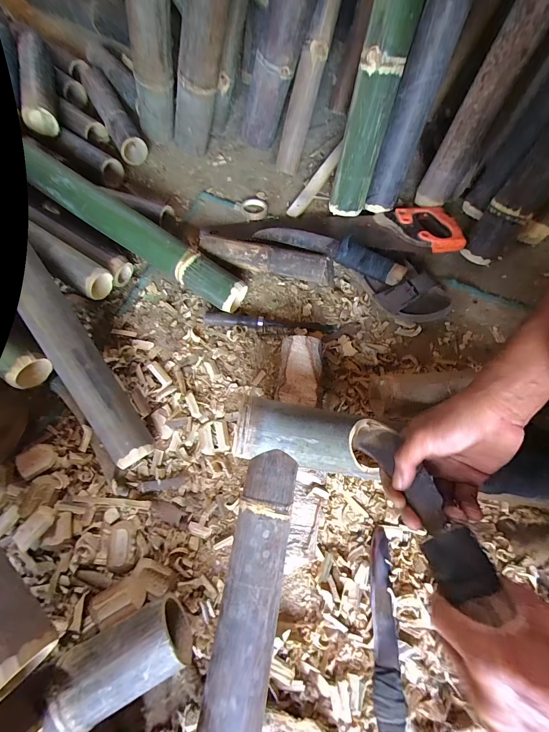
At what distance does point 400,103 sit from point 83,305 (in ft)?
2.164

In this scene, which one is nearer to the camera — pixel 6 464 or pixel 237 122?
pixel 6 464

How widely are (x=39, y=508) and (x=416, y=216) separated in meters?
0.811

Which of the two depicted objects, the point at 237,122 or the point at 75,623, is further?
the point at 237,122

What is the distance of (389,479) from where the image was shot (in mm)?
338

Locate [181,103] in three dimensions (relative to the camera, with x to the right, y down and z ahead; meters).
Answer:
(-0.183, -0.517, 0.608)

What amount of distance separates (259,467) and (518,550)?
391mm

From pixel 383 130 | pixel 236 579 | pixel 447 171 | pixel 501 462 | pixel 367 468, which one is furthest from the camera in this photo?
pixel 447 171

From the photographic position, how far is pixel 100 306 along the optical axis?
23.02 inches

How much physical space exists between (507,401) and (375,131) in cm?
48.4

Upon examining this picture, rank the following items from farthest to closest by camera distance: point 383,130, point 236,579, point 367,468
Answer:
point 383,130 → point 367,468 → point 236,579

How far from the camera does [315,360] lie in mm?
488

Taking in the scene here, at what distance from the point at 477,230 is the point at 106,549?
32.07 inches

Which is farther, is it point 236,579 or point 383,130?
point 383,130

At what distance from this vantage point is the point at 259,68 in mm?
575

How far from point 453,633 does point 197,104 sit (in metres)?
0.845

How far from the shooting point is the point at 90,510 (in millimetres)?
451

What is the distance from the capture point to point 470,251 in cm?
58.4

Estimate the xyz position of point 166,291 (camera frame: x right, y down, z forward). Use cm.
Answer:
(-20.9, -14.3, 59.4)

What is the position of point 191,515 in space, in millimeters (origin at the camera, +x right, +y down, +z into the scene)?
(-124, 223, 458)

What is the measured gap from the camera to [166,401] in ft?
1.691

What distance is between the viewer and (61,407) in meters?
0.514

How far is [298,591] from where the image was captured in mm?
436
